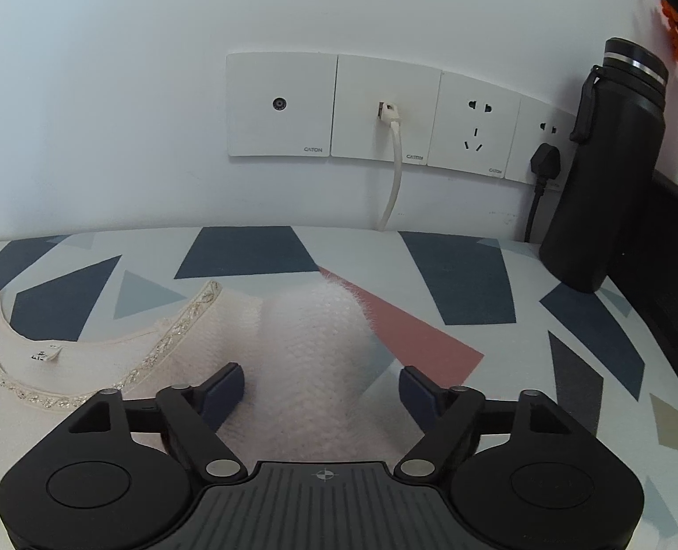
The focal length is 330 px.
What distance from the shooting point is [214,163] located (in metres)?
0.264

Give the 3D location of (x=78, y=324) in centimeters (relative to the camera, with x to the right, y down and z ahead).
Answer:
(-18.1, 3.3, 17.7)

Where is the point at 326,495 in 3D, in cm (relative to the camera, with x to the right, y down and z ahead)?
(-0.2, 3.8, 4.8)

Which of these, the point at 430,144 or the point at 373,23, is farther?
the point at 430,144

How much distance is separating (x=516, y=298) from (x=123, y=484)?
27.6cm

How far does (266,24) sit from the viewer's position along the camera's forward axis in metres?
0.201

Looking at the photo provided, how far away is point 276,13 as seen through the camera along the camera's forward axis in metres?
0.197

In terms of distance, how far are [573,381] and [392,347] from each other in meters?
0.137

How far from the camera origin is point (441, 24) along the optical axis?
21.0cm

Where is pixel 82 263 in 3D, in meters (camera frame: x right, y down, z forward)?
(-0.226, -0.014, 0.228)

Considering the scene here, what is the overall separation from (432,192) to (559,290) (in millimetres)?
155

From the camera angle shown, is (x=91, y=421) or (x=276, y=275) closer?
(x=91, y=421)

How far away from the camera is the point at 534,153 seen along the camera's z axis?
27.9cm

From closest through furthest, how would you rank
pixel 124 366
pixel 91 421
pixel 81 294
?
pixel 91 421 < pixel 124 366 < pixel 81 294

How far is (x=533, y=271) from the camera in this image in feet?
0.925

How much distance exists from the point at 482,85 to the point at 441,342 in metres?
0.225

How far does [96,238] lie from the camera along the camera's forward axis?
260mm

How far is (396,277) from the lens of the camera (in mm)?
252

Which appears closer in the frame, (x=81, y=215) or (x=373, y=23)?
(x=373, y=23)

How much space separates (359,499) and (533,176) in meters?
0.347

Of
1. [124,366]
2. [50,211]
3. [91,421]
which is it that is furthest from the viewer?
[50,211]

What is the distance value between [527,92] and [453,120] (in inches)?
3.61

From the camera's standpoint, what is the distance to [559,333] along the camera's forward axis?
8.57 inches
